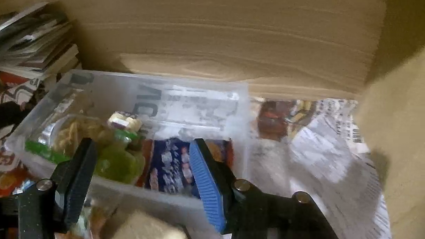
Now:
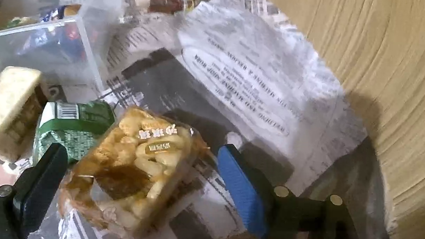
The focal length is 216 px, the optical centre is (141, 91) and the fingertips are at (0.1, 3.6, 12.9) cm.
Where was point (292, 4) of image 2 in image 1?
[378, 135]
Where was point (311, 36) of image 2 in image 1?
[384, 177]
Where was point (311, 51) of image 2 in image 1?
[379, 191]
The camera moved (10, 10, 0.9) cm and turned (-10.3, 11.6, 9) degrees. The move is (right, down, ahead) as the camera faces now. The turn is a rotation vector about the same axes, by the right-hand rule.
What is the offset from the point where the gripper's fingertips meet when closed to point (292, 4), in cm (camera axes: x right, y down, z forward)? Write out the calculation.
Same point in image 1: (378, 135)
Lens distortion: too large to triangulate
Depth ≈ 21.7 cm
Right of the camera ≈ 19.9 cm
Down from the camera ≈ -11.5 cm
From the fingertips = (right, down, depth) - fingertips = (19.9, -11.5, 21.7) - (0.1, 3.6, 12.9) = (19.8, -15.1, 8.8) cm
If I closed now, would that point be between the fingertips? no
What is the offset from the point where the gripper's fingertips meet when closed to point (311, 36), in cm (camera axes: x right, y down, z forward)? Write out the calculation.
Same point in image 1: (384, 177)
Lens distortion: too large to triangulate
Depth ≈ 18.4 cm
Right of the camera ≈ 19.5 cm
Down from the camera ≈ -6.3 cm
From the fingertips = (right, down, depth) - fingertips = (19.5, -6.3, 18.4) - (0.1, 3.6, 12.9) = (19.4, -9.9, 5.5) cm
If I closed now, would that point be between the fingertips? no
